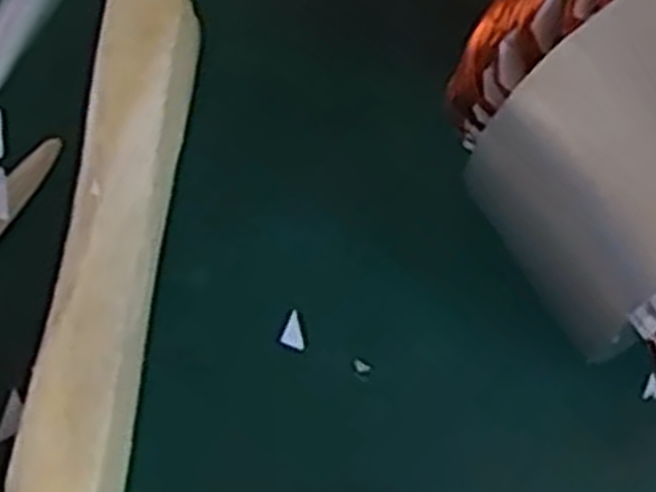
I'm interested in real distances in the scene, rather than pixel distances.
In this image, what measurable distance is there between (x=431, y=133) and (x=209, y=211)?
3.67 inches

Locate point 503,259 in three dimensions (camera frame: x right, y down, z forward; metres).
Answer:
(0.069, 0.005, 0.407)

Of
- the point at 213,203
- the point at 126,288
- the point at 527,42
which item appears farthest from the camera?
the point at 213,203

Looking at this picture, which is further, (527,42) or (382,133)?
(382,133)

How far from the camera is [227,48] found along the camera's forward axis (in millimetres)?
429

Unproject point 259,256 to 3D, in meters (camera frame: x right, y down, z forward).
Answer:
(-0.026, 0.004, 0.410)

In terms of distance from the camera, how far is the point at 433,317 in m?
0.403

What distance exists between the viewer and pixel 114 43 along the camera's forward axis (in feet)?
1.325

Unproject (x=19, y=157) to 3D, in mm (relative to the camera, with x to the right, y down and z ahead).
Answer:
(-120, -35, 429)

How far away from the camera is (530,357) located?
0.401 metres

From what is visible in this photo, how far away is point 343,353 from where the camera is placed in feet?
1.313

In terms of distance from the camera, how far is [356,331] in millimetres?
403

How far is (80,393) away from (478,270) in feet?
0.500

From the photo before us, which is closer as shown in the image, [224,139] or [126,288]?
[126,288]

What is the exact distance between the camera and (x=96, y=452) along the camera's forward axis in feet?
1.181

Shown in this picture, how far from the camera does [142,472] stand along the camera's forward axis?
0.389 metres

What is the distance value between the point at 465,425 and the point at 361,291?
0.065 m

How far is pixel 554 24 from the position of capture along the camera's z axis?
0.999 feet

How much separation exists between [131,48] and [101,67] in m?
0.013

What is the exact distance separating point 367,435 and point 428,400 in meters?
0.026

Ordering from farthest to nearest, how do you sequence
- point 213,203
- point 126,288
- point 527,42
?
point 213,203 → point 126,288 → point 527,42

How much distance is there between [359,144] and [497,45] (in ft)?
0.380

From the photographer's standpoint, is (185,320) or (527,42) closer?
(527,42)
